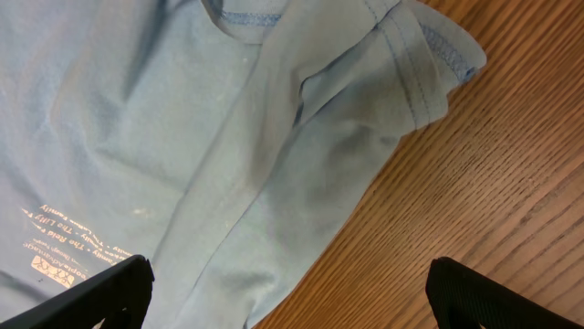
How much more distant than the spot at pixel column 583, row 145 is the spot at pixel column 160, row 156? A rough figure will do. Tell me briefly.
=> Just about 5 cm.
Depth of the spot at pixel column 403, row 24 from the viewer? A rough figure will do. Tell me briefly.
=> I'd estimate 15 cm.
Depth reading at the spot at pixel column 279, row 281? A rough figure will do. Tell me briefly.
=> 22 cm.
